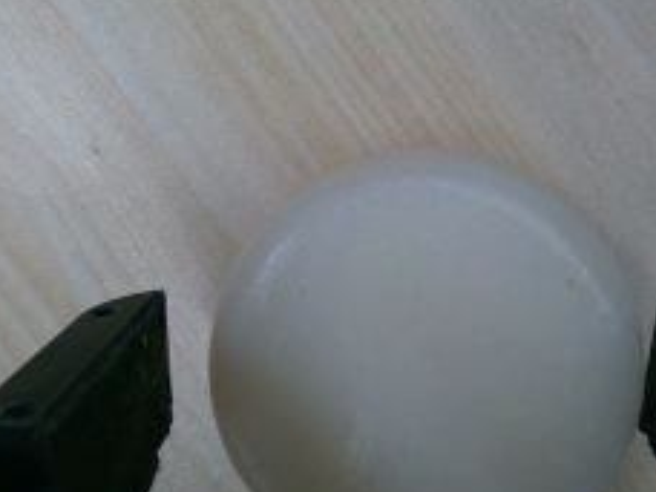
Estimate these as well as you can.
Pixel <317, 159> farther than pixel <234, 306> by, in cm?
=> 3.0 cm behind.
Depth to pixel <335, 182>, please. [cm]
=> I'd estimate 9.1 cm.
Could you check which is nearer to the camera, pixel <447, 326> or pixel <182, 76>?
=> Pixel <447, 326>, I think.
what's the real distance pixel <182, 76> to pixel <450, 286>
[cm]
=> My estimate is 6.9 cm.
